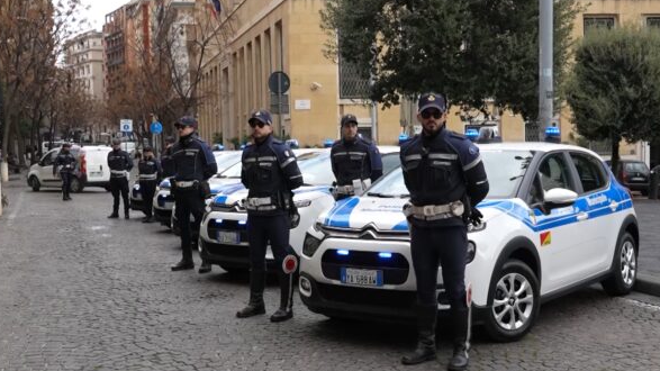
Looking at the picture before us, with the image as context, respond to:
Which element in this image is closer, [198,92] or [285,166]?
[285,166]

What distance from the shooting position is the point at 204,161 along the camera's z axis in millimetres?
10715

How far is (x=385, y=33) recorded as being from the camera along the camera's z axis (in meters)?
19.9

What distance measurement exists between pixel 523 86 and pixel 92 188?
65.7 feet

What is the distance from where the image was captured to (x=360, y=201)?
291 inches

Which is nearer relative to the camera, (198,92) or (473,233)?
(473,233)

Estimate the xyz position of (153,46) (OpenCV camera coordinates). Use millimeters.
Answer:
(-10521, -8274, 52587)

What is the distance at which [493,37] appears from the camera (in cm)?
1991

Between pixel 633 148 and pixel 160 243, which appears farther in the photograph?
pixel 633 148

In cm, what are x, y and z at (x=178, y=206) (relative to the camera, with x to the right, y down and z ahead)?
(-190, 26, 1103)

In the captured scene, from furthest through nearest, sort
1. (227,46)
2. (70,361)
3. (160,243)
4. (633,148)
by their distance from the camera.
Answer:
(227,46) > (633,148) > (160,243) > (70,361)

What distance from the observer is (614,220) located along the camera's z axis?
850 cm

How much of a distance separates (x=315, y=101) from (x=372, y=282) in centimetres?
3191

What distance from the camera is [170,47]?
4706 cm

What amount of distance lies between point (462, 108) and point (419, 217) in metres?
16.1

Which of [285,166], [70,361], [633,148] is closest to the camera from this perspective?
[70,361]

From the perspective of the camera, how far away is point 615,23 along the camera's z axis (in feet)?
137

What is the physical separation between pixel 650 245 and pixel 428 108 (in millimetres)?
7507

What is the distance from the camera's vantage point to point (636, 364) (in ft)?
20.4

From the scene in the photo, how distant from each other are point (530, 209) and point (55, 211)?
1715 centimetres

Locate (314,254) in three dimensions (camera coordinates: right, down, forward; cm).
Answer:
(-12, 54, 695)

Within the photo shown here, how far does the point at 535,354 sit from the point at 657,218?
12.2 meters

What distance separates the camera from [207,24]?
149 feet
